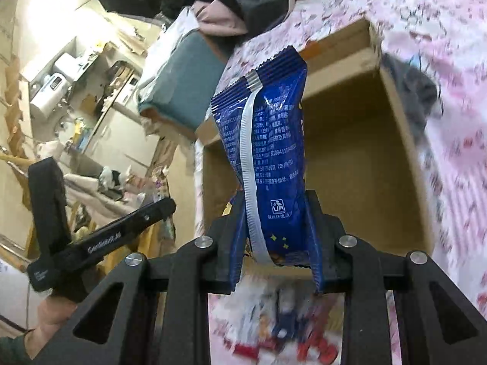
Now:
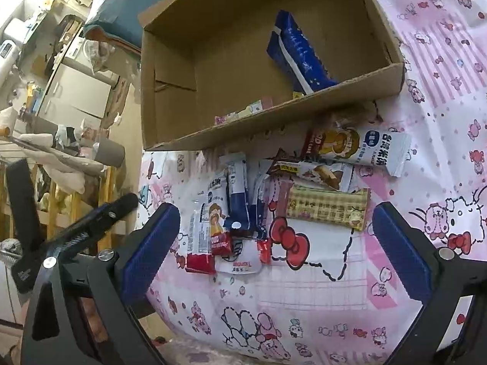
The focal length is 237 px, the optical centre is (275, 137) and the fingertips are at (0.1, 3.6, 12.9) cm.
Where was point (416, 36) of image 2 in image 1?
[456, 181]
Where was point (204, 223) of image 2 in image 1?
[254, 323]
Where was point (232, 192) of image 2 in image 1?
[281, 307]
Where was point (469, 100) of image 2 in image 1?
out of view
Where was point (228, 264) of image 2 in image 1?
[271, 355]
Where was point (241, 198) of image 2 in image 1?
[289, 314]
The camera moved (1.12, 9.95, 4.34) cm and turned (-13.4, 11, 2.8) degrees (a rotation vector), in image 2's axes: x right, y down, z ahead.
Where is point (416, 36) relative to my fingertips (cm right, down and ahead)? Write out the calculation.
In image 1: (456, 181)
Lens distortion: too large to triangulate
Estimated depth ≈ 21.3 cm
Right of the camera ≈ 15.7 cm
Down from the camera ≈ -11.3 cm
From the fingertips = (right, down, depth) - fingertips = (15.7, -11.3, 21.3) - (0.1, 3.6, 12.9) = (15.6, -14.9, 8.4) cm
Would the fingertips close on that exact spot? no
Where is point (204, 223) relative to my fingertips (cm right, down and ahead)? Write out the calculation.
In image 1: (254, 323)
Lens distortion: too large to triangulate
Estimated depth ≈ 26.9 cm
Right of the camera ≈ -8.8 cm
Down from the camera ≈ 10.6 cm
From the fingertips = (right, down, depth) - fingertips = (-8.8, 10.6, 26.9) - (0.1, 3.6, 12.9) = (-8.9, 7.0, 14.0) cm
Would the fingertips close on that exact spot? no
